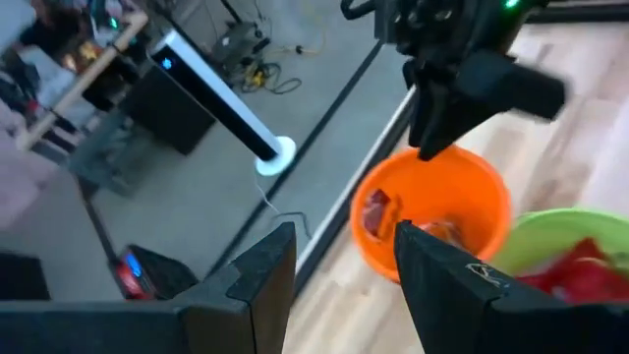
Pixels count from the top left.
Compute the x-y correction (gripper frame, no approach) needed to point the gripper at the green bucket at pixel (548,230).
Right: 0.227 m / down: 0.104 m.

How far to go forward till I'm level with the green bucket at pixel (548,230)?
0.191 m.

